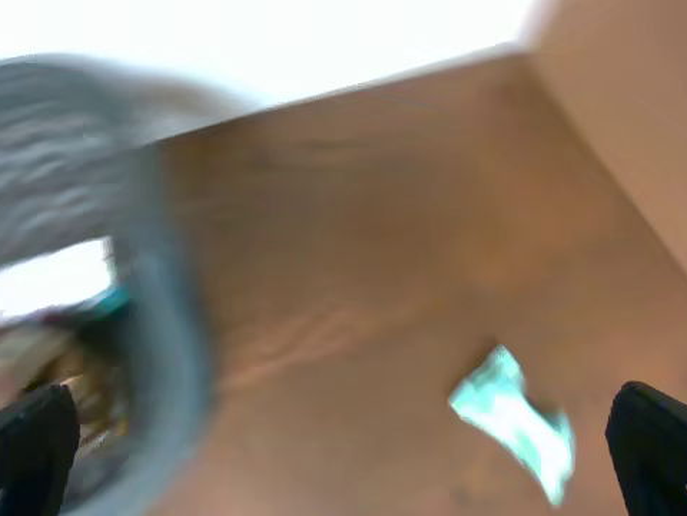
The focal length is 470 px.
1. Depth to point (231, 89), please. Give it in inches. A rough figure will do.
24
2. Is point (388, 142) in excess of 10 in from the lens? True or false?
true
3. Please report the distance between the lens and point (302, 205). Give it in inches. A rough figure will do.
24
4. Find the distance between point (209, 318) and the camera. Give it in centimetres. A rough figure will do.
54
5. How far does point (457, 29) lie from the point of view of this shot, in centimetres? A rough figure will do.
68
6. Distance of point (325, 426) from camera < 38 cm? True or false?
false
